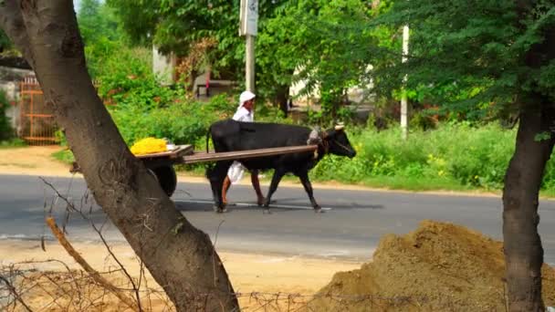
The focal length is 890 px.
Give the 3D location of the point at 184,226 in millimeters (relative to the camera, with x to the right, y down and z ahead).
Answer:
(-561, 428, 5395)

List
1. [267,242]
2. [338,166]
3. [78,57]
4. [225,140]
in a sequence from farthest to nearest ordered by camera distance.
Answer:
[338,166], [225,140], [267,242], [78,57]

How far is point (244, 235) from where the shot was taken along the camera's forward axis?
37.6ft

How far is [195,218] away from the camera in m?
12.8

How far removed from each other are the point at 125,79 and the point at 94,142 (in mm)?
19706

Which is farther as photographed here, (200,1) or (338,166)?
(200,1)

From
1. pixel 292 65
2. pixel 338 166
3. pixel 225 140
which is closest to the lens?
pixel 225 140

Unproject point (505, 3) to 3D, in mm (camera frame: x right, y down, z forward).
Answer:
(1346, -903, 5266)

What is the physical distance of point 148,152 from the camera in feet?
40.0

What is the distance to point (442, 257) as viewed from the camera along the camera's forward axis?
686cm

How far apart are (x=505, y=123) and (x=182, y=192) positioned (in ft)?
32.3

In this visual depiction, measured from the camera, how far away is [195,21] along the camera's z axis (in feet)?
92.5

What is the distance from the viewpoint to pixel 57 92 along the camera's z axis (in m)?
5.27

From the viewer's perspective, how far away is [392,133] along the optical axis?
20.3 m

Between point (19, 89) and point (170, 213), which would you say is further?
point (19, 89)

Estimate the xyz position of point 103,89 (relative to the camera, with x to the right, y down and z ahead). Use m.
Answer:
(-4.74, -1.80, 24.30)

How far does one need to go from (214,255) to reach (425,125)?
18300 mm

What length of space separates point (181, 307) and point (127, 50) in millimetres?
32558

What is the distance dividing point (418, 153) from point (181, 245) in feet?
46.8

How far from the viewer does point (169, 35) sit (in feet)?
93.4

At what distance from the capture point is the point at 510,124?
6.39 meters

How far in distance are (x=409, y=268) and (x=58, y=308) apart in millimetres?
2734

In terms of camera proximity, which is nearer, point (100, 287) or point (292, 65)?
point (100, 287)
